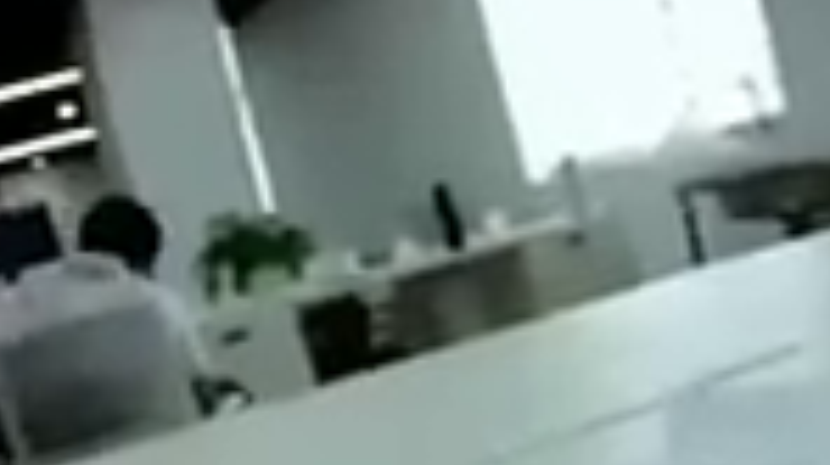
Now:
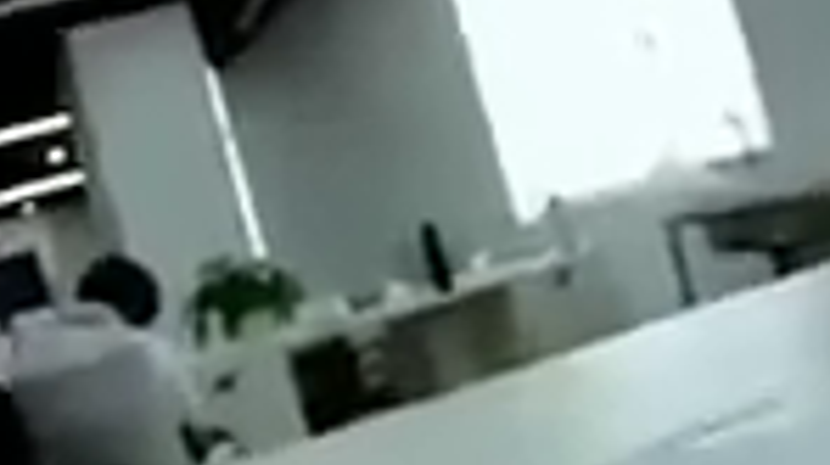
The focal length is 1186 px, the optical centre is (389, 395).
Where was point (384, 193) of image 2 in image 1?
[395, 153]
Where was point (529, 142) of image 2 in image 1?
[542, 105]
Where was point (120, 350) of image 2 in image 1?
[129, 304]
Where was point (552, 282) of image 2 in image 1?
[564, 243]
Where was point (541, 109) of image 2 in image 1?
[554, 72]
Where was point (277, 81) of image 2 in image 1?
[290, 39]
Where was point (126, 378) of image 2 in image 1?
[135, 332]
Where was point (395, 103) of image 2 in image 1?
[408, 64]
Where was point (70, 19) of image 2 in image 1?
out of view
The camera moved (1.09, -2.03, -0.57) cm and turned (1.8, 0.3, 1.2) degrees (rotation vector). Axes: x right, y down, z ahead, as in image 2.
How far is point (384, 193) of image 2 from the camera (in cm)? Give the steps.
Same point in image 1: (395, 153)
Lens distortion: small
Without the rotation = (395, 153) rotated by (-1.8, -0.3, -1.2) degrees = (384, 192)
Shift in y = 192 - 193 = -1 px, too small to triangulate
Depth ≈ 601.2 cm
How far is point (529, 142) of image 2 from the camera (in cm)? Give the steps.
Same point in image 1: (542, 105)
Lens distortion: too large to triangulate
Depth ≈ 494.6 cm
